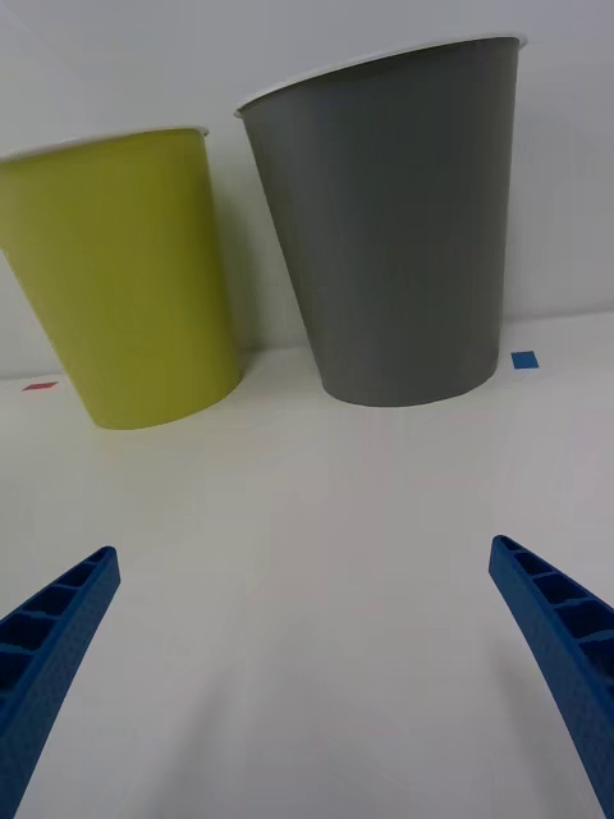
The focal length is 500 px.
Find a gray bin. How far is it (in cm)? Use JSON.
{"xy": [397, 242], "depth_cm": 33.3}
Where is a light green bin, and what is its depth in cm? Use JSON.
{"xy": [133, 282], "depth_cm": 39.5}
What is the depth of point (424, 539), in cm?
25.8
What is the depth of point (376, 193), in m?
0.317
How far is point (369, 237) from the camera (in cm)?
33.4
